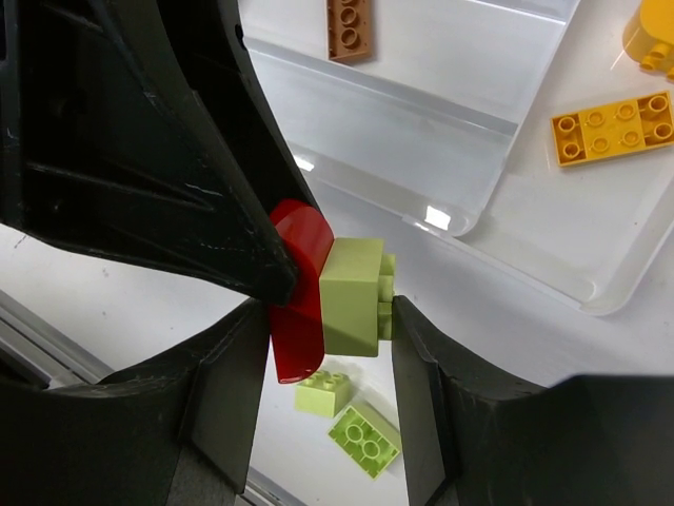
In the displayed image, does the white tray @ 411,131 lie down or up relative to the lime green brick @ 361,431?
up

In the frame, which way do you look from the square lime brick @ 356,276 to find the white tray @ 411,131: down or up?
up

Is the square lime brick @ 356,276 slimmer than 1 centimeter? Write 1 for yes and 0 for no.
0

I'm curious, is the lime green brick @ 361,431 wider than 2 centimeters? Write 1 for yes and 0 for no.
1

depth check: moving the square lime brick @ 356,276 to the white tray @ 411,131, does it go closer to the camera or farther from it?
farther

